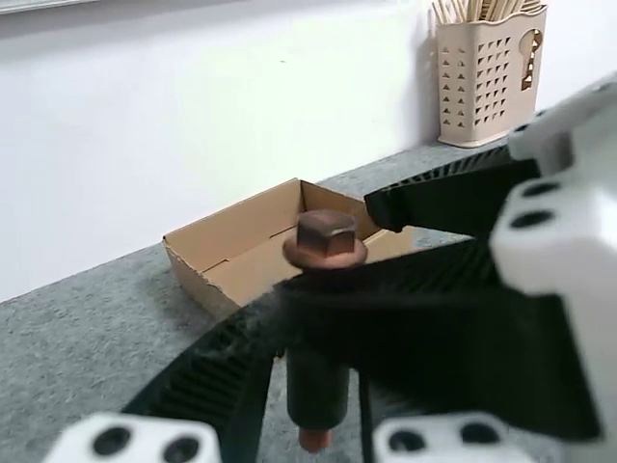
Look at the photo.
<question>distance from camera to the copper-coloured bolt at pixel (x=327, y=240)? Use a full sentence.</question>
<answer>The range from the camera to the copper-coloured bolt at pixel (x=327, y=240) is 0.108 metres.</answer>
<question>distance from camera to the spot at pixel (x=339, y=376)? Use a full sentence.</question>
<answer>The range from the camera to the spot at pixel (x=339, y=376) is 0.122 metres.</answer>
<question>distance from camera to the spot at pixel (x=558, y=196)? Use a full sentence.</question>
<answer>The range from the camera to the spot at pixel (x=558, y=196) is 0.081 metres.</answer>
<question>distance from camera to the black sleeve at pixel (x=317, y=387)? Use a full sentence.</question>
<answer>The range from the camera to the black sleeve at pixel (x=317, y=387) is 0.121 metres.</answer>
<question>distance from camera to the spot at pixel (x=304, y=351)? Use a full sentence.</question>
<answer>The range from the camera to the spot at pixel (x=304, y=351) is 0.116 metres.</answer>
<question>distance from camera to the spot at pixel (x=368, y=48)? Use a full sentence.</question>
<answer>The range from the camera to the spot at pixel (x=368, y=48) is 0.566 metres.</answer>
